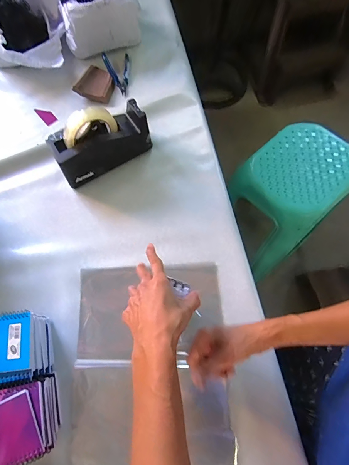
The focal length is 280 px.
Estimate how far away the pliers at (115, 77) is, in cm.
68.5
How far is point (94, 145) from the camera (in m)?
0.525
